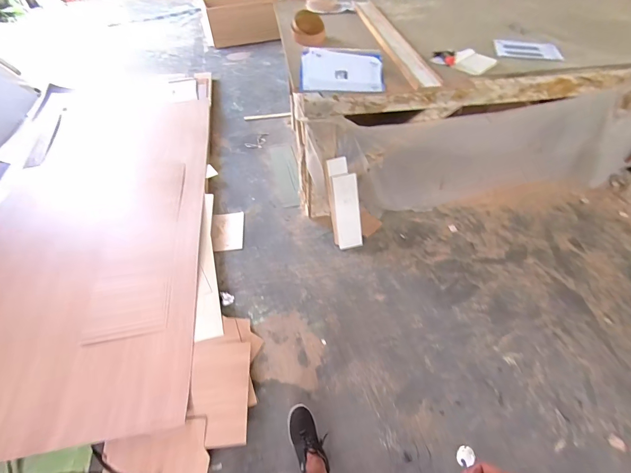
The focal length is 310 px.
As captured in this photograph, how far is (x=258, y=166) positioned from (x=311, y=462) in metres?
1.837

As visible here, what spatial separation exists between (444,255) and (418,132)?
0.694m

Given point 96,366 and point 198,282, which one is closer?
point 96,366

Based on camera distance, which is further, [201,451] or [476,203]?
[476,203]

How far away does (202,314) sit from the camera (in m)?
1.468

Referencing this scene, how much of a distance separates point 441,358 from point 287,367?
699 mm

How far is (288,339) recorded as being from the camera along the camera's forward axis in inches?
57.46

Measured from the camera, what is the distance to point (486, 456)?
1148 millimetres

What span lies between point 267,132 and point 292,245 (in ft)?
3.948

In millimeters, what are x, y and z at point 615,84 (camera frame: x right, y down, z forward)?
(1426, -724, 1487)

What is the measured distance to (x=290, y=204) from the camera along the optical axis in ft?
7.062

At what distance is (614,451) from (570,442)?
0.511ft

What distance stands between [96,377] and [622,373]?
2.232m

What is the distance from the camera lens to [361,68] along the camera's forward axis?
1.348 meters

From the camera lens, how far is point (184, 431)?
46.23 inches

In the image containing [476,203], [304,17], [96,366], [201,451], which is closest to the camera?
[201,451]

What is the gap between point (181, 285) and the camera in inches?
60.89

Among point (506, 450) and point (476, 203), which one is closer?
point (506, 450)

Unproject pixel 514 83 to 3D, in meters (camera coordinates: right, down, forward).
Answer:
(0.920, -0.707, 1.448)

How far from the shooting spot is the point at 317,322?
1488 millimetres

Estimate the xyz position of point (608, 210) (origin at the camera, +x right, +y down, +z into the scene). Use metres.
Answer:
(1.788, -0.157, 1.908)

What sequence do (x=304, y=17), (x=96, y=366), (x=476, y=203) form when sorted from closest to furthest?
(x=96, y=366) < (x=304, y=17) < (x=476, y=203)

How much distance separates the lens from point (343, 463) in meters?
1.174
